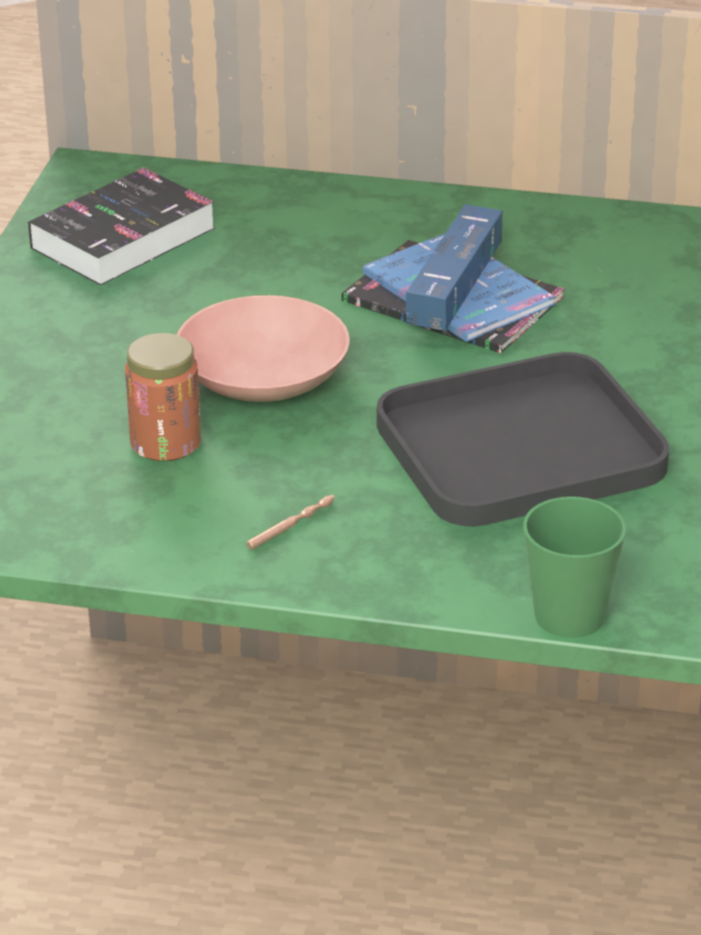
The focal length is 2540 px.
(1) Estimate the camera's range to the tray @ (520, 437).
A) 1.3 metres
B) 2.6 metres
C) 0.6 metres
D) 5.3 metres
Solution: B) 2.6 metres
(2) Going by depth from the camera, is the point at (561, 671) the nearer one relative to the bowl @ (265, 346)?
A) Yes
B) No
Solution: B) No
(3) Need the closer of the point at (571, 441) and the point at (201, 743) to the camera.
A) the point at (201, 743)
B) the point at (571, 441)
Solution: B) the point at (571, 441)
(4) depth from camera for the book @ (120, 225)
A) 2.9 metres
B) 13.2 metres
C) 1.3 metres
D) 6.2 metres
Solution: A) 2.9 metres
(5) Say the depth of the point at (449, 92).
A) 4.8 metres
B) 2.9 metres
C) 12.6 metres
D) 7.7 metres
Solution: B) 2.9 metres
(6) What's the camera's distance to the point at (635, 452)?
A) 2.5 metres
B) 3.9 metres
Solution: A) 2.5 metres
